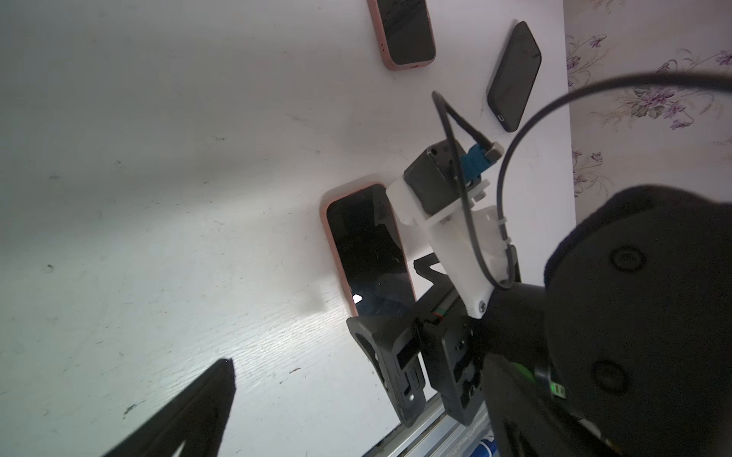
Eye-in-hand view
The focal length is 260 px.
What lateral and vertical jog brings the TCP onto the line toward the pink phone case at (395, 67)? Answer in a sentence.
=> To face the pink phone case at (395, 67) head-on, the hand should translate 3.5 cm right and 10.5 cm up.
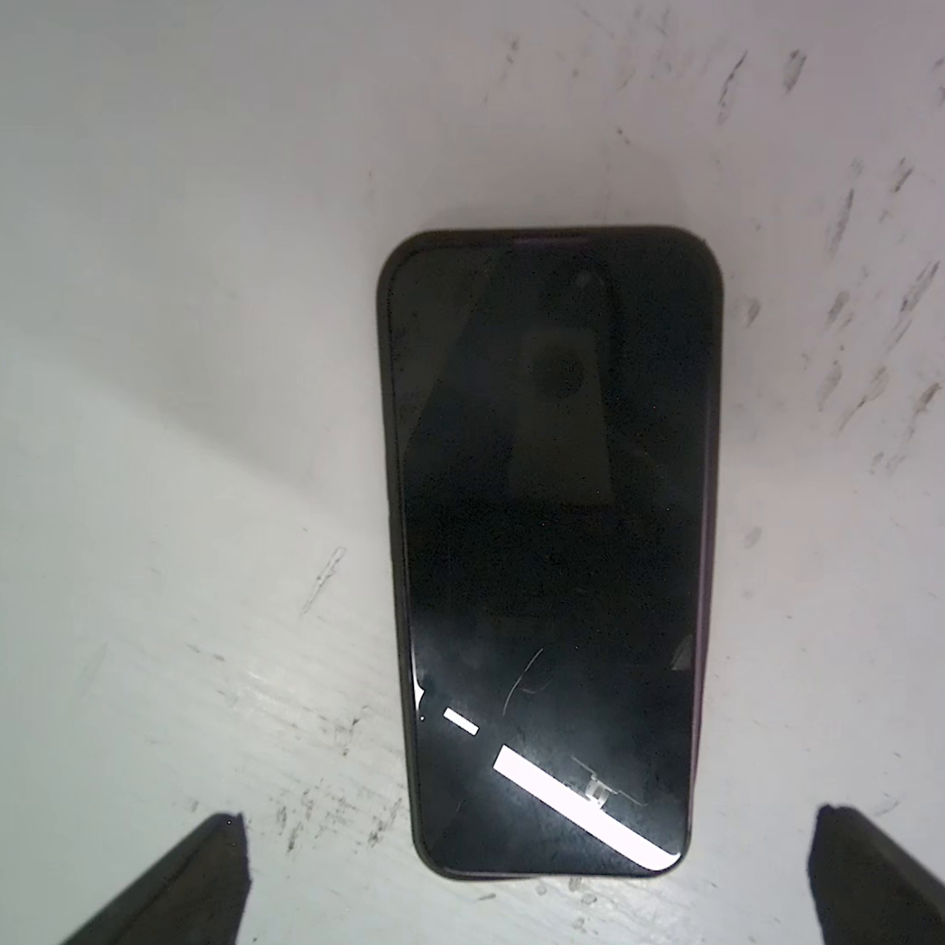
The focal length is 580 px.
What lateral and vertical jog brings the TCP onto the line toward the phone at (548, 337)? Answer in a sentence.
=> To face the phone at (548, 337) head-on, the hand should translate 0.3 cm right and 6.2 cm up.
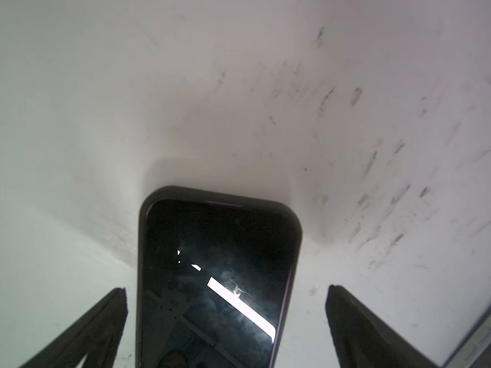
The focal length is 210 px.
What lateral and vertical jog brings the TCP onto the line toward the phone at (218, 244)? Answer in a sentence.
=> To face the phone at (218, 244) head-on, the hand should translate 0.5 cm left and 1.7 cm up.
